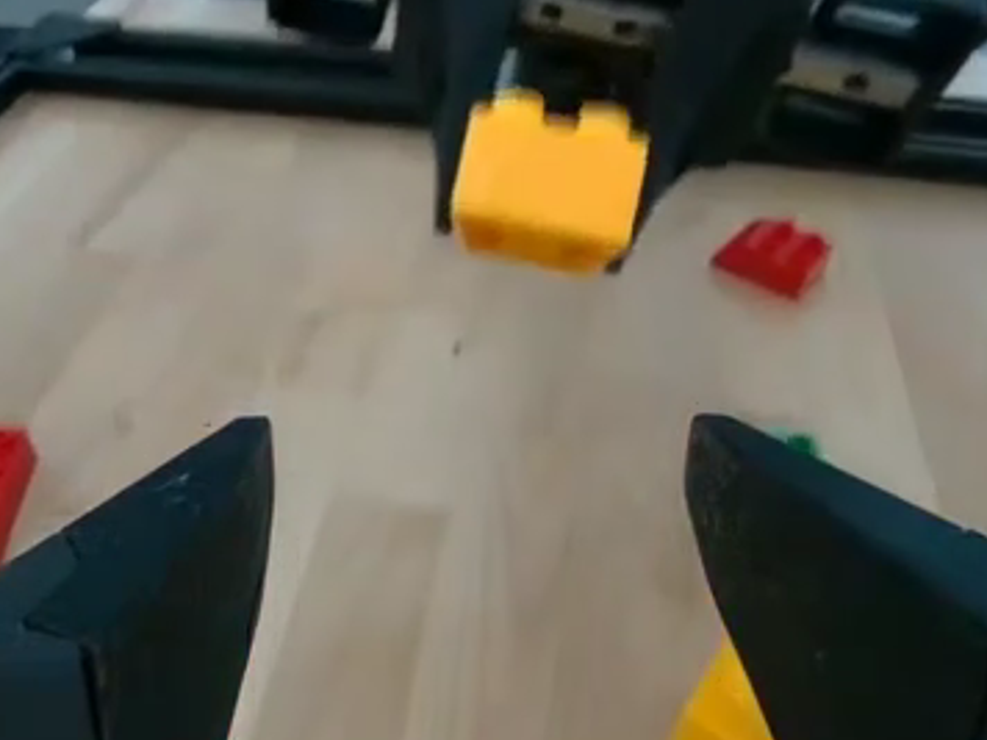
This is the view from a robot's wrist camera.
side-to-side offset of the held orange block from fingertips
1.9 centimetres right
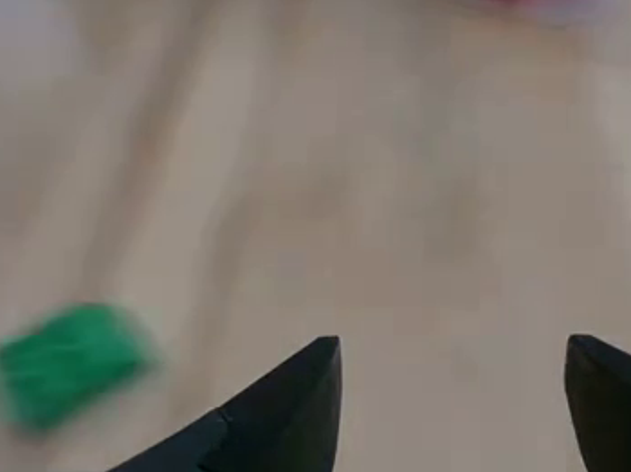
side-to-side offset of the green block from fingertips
12.0 centimetres left
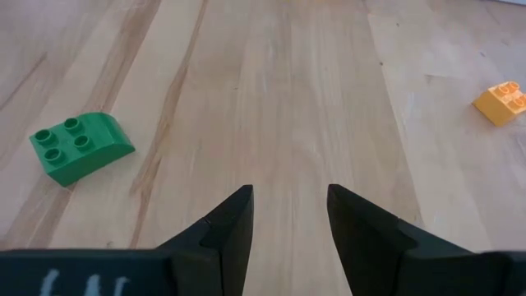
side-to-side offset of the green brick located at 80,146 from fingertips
11.4 centimetres left
